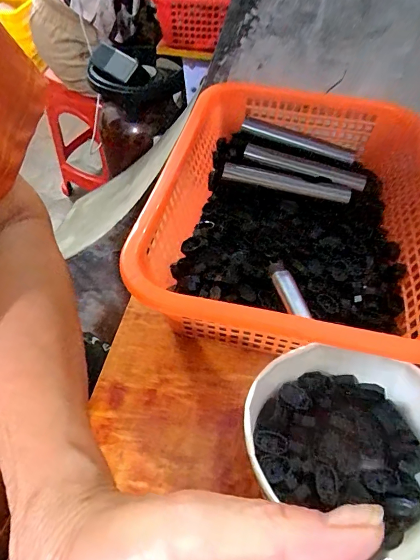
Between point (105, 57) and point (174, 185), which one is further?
point (105, 57)

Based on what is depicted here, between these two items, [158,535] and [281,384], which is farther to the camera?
[281,384]

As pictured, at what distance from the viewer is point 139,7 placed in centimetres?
100.7

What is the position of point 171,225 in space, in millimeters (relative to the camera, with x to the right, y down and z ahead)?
(-51, -73, 530)

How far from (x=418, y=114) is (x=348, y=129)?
0.074 meters

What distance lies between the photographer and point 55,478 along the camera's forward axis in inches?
6.26

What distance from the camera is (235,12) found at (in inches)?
21.80

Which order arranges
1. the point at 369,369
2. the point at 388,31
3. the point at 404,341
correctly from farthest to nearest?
1. the point at 388,31
2. the point at 369,369
3. the point at 404,341

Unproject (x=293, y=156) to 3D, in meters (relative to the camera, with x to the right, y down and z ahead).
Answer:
(0.095, -0.141, 0.452)

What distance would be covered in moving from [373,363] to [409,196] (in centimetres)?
20.3

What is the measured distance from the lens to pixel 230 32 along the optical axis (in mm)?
603

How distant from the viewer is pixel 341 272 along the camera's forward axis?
36.7 centimetres

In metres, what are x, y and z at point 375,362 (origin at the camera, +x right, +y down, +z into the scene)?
(0.114, 0.057, 0.274)

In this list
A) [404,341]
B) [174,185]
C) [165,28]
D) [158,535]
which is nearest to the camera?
[158,535]

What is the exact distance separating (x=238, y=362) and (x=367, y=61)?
0.343 metres

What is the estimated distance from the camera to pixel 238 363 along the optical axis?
33.8cm

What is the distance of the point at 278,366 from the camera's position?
268mm

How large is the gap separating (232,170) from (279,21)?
16.7 centimetres

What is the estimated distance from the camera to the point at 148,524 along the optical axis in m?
0.129

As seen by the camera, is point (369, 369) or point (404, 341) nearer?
point (404, 341)

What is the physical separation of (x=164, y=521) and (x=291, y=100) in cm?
44.8

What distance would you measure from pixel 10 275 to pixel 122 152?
874mm

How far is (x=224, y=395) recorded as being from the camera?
1.044 feet
